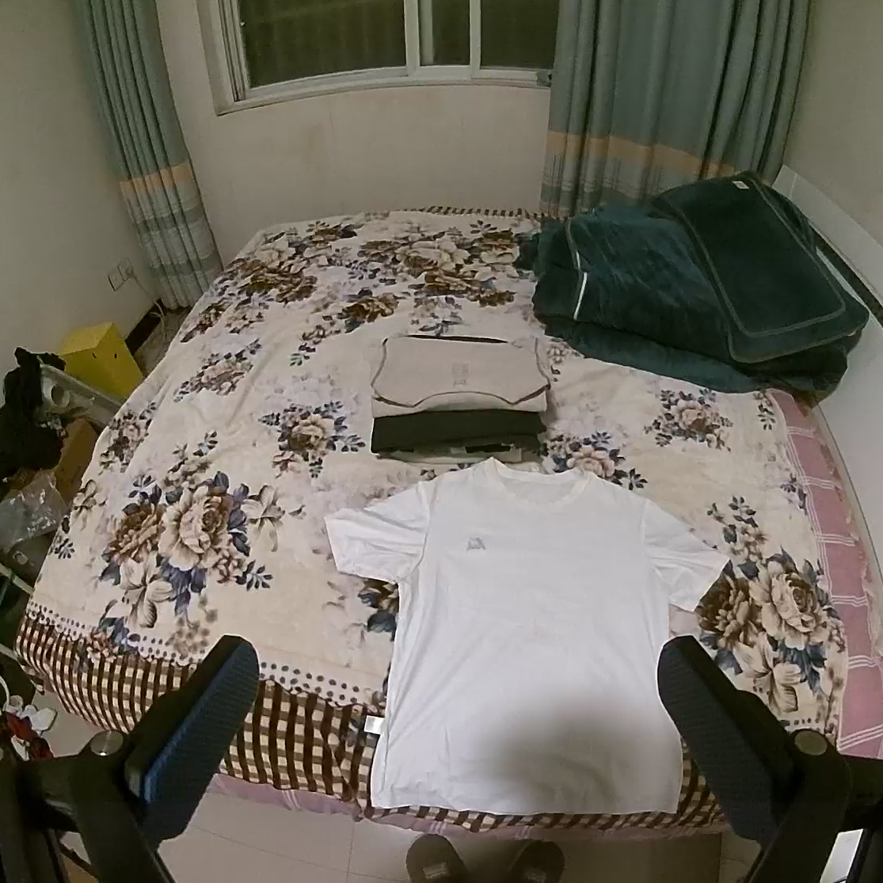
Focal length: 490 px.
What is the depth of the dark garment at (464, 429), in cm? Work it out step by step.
Actual span ~ 31.4 cm
Edge pixels: (372, 432), (544, 427)
Span in the image = sqrt((544 - 372)**2 + (432 - 427)**2) = 172 px
Depth = focal length * actual span / span in the image = 490 * 31.4 / 172 = 89.5 cm
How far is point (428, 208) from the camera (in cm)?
163.0
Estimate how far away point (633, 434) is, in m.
0.98
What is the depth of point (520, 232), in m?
1.49
